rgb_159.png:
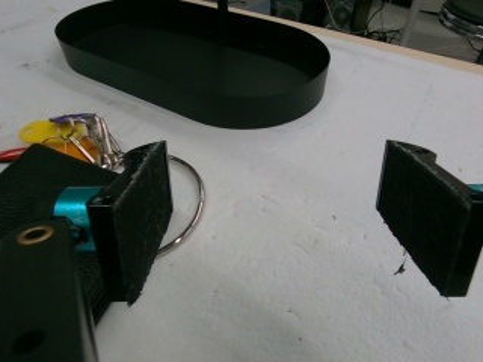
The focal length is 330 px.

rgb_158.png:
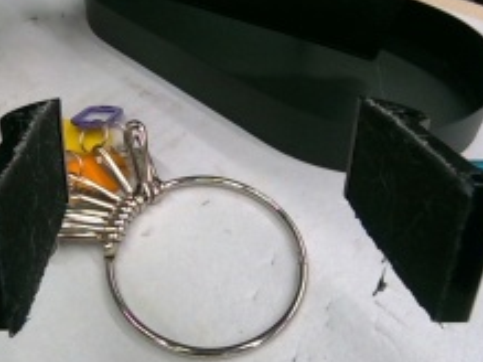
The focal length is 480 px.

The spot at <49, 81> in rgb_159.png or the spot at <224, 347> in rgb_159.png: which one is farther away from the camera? The spot at <49, 81> in rgb_159.png sits farther back.
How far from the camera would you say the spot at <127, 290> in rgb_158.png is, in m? It's about 0.191 m away.
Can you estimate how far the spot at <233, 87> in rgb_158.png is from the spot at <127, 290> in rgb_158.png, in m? It's about 0.121 m.
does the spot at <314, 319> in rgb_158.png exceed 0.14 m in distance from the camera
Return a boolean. True
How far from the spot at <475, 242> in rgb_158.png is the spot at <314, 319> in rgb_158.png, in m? About 0.120 m.
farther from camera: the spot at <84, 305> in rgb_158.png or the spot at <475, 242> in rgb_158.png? The spot at <84, 305> in rgb_158.png, by depth.
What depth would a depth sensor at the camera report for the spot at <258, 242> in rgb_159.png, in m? About 0.185 m.
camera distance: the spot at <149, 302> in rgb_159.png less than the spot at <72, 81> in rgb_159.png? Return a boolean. True
